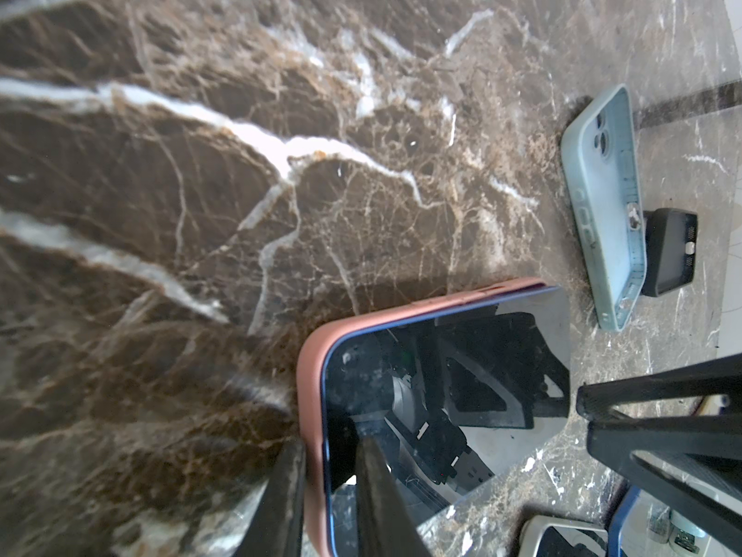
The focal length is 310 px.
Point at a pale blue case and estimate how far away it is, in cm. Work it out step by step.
Pixel: (600, 171)
Endpoints: (592, 101), (619, 331)
Size in pixels = sqrt((619 - 592)**2 + (331 - 101)**2) = 232 px
Real size ~ 15.7 cm
Depth = focal length * real size / size in pixels = 310 * 15.7 / 232 = 21.0 cm
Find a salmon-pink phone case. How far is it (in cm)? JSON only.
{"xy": [319, 345], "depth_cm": 9.0}
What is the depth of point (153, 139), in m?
0.075
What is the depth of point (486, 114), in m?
0.144
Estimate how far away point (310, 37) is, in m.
0.095
